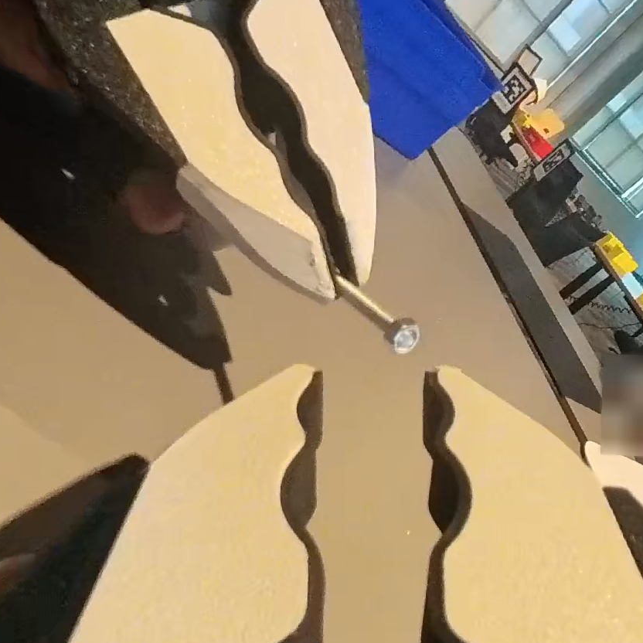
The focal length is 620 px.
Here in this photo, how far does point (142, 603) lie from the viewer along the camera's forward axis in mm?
70

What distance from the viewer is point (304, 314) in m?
0.303

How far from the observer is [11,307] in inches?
7.59

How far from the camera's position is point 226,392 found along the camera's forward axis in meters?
0.228

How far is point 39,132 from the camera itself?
0.853 ft

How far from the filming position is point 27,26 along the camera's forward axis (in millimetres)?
211

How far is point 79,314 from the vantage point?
8.23 inches

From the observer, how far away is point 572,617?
0.065 m

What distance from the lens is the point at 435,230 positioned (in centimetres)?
53.4
